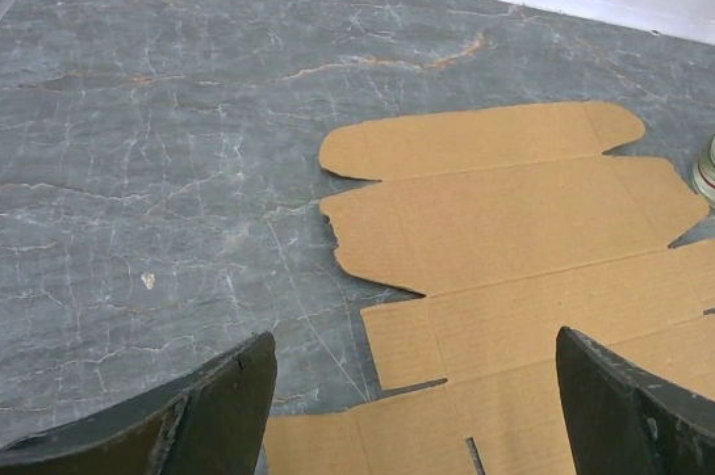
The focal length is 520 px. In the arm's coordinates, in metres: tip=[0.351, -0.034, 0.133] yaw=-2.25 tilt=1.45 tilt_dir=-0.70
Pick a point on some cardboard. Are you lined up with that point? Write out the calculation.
Cardboard: at (500, 215)
Where the gripper would land if lowered straight down: (375, 454)
Gap right in the picture ≈ 0.074 m
Gap up in the picture ≈ 0.155 m
Picture right, in the arm's axes = (cos(yaw), sin(yaw)) = (cos(-2.25), sin(-2.25)) = (-0.628, -0.778)
Picture up, in the arm's axes = (-sin(yaw), cos(yaw)) = (0.778, -0.628)
Move = gap right × picture right + gap up × picture up = 0.074 × (-0.628, -0.778) + 0.155 × (0.778, -0.628) = (0.074, -0.155) m
Goal = tip + move = (0.351, -0.034) + (0.074, -0.155) = (0.425, -0.189) m
Distance to move = √(0.074² + (-0.155)²) = 0.172 m
Lined up (within 0.02 m)? 0.172 ≥ 0.02, so no
